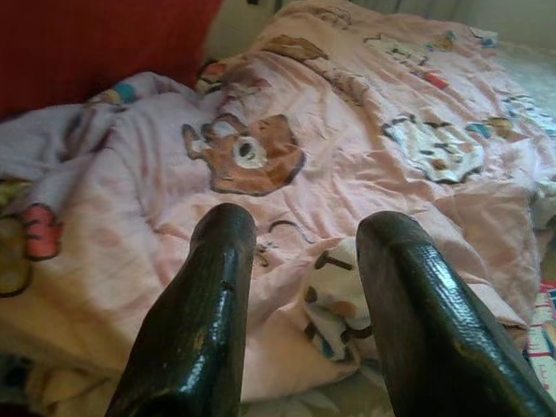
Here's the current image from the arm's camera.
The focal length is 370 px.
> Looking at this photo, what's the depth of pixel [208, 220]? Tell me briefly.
Somewhere near 9.4 cm.
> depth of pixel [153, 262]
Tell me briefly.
Around 30.6 cm.
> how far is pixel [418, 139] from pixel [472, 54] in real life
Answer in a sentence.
It comes to 61.9 cm.
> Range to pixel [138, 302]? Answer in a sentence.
It's about 26.9 cm away.
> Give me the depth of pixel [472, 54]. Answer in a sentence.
The depth is 105.6 cm.
